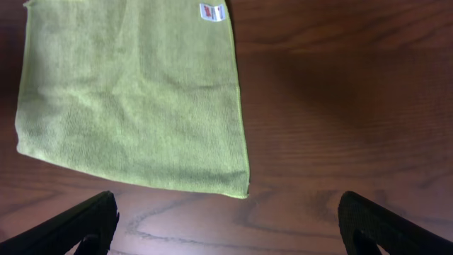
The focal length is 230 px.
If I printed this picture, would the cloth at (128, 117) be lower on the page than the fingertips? no
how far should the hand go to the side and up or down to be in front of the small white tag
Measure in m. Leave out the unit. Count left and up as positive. (0.017, 0.083)
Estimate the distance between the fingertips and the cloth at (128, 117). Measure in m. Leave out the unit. 0.255
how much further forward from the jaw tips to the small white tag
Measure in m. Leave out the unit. 0.285
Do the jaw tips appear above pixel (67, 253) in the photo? yes
